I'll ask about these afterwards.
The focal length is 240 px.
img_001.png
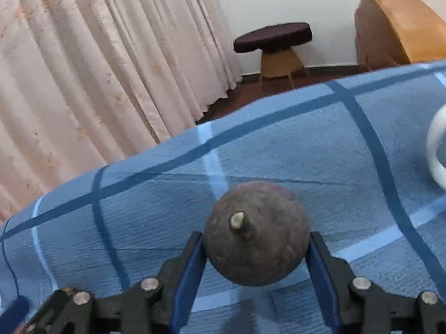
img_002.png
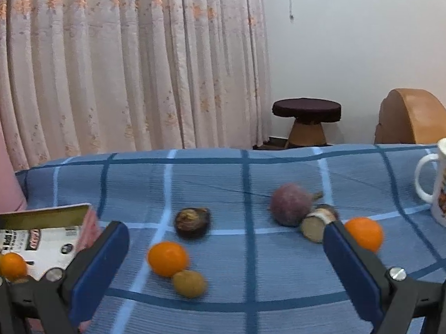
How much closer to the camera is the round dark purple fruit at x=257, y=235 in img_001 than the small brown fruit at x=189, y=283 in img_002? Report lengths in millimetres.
89
